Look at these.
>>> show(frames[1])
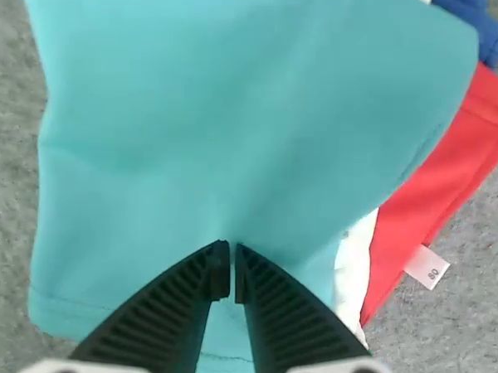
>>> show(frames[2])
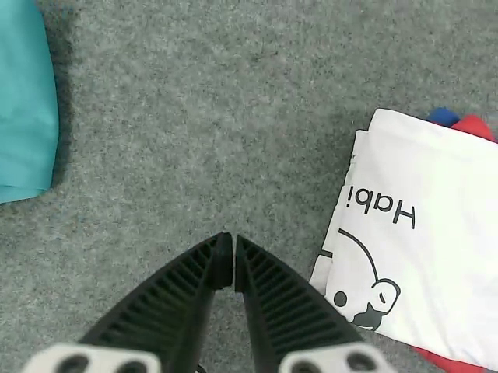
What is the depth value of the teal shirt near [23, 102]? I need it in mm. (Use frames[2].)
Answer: about 244 mm
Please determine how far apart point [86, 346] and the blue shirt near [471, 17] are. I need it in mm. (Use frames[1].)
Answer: about 199 mm
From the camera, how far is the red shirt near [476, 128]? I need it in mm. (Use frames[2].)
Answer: about 273 mm
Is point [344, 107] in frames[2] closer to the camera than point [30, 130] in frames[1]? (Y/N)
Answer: N
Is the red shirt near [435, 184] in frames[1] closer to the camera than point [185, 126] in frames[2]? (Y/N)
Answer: Y
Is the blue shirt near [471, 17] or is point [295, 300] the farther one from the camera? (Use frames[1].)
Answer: the blue shirt near [471, 17]
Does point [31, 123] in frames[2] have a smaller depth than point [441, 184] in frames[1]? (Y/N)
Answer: N
